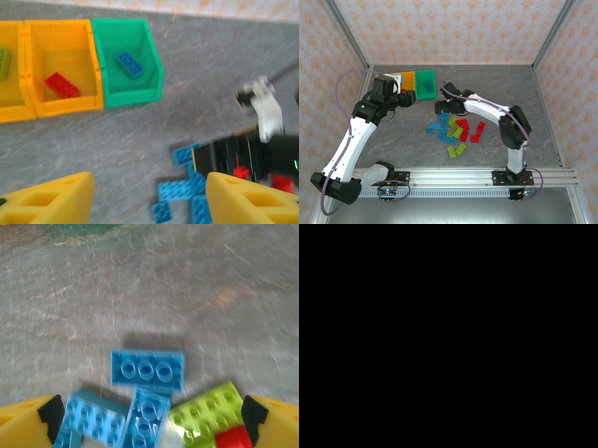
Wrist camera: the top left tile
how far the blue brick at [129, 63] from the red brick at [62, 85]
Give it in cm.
15.3 cm
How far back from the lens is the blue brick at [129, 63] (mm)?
424 mm
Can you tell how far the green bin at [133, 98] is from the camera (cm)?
37.4 cm
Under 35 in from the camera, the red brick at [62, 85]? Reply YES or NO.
YES
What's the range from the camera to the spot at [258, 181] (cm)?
22.8 cm
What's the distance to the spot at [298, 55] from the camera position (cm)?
60.3 cm
